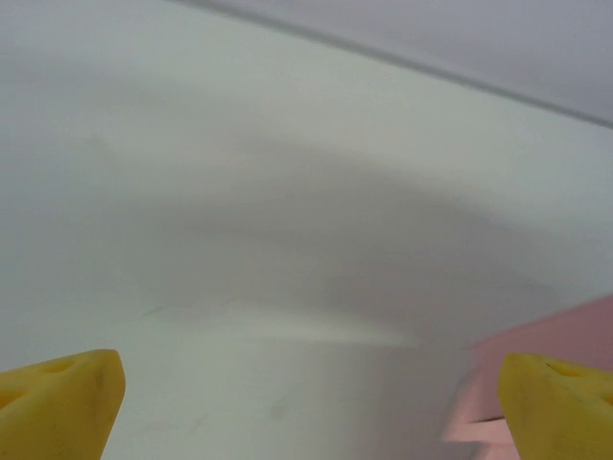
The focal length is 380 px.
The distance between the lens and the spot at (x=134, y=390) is 22.0 centimeters.
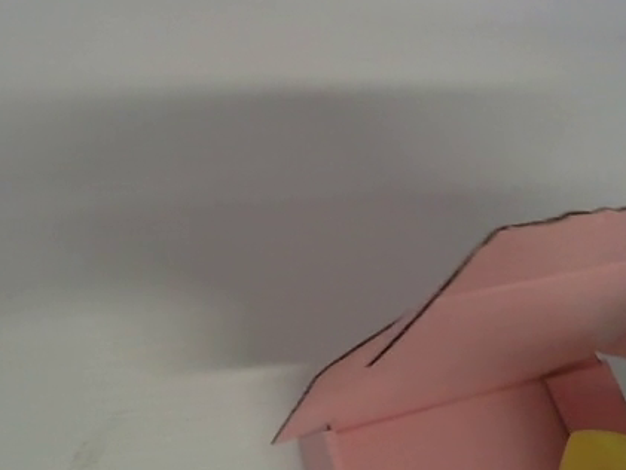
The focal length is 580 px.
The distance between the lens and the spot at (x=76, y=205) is 28.1 centimeters.
